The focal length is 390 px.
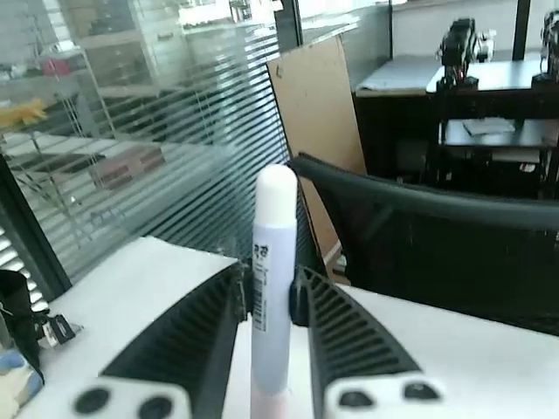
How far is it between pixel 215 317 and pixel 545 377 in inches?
20.14

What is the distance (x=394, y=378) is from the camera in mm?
80

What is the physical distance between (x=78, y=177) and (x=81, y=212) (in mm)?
73

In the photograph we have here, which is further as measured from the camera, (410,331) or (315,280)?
(410,331)

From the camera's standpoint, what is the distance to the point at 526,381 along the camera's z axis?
46.1 centimetres

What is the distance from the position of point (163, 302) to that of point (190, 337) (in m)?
0.645

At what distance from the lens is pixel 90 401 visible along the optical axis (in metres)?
0.073

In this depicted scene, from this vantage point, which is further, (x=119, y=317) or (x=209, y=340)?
(x=119, y=317)

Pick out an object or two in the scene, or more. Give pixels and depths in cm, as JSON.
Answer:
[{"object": "white marker", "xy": [276, 209], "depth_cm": 13.0}]

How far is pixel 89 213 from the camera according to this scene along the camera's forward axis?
835mm

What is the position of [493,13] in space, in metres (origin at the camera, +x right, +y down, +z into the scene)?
(1.013, -0.970, 1.946)

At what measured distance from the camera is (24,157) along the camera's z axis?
711 millimetres

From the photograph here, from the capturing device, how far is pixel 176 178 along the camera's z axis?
104.0 cm

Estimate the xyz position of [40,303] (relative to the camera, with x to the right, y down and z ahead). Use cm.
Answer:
(-46.2, 17.5, 73.8)

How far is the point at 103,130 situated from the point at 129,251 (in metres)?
0.265

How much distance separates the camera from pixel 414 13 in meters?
2.120

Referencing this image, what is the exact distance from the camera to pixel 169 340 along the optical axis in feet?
0.306

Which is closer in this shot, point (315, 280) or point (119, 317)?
point (315, 280)
